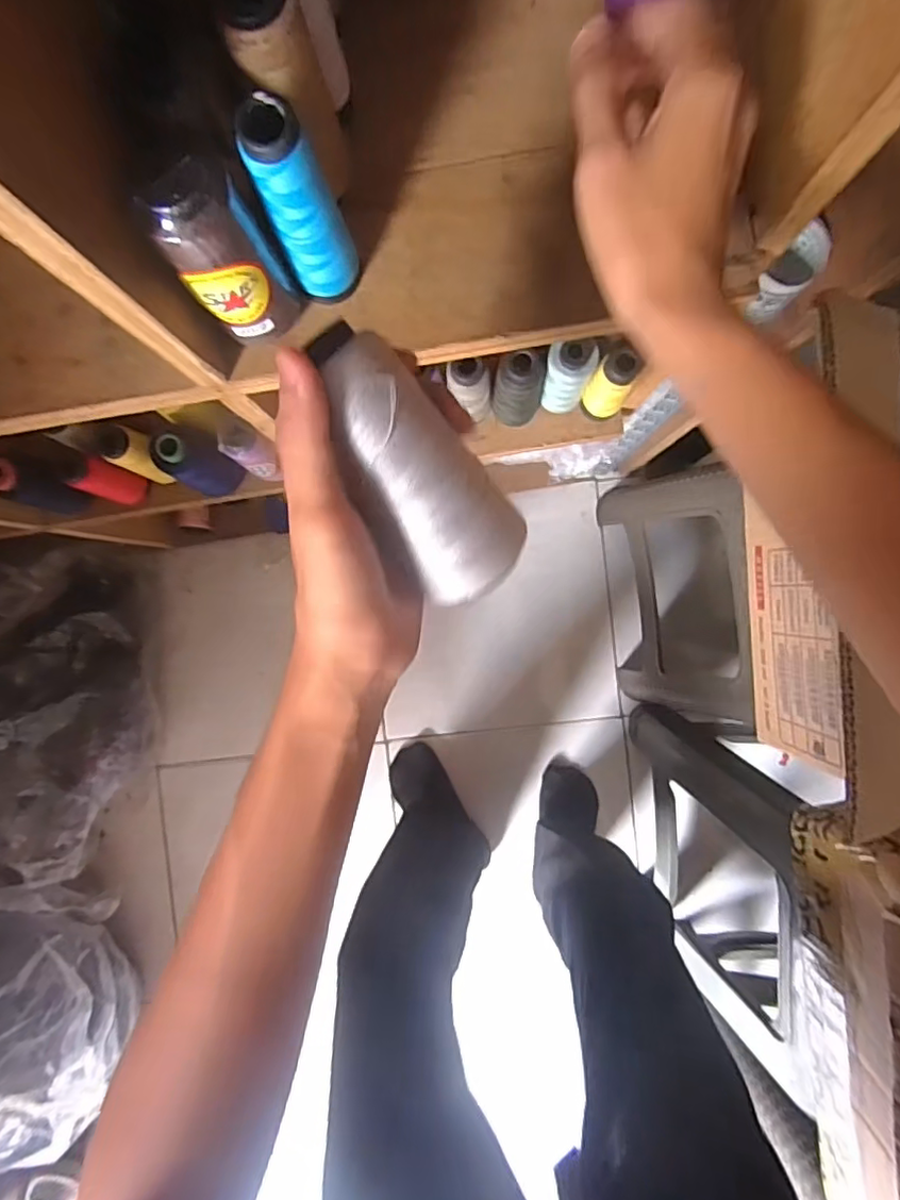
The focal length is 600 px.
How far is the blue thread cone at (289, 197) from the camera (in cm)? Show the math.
Opposite edges: (249, 94), (343, 300)
Actual size ≈ 11.1 cm
Size in the image = √((343 - 249)² + (300 - 94)²) = 226 px
Depth = focal length · actual size / size in the image = 600 · 11.1 / 226 = 29.5 cm
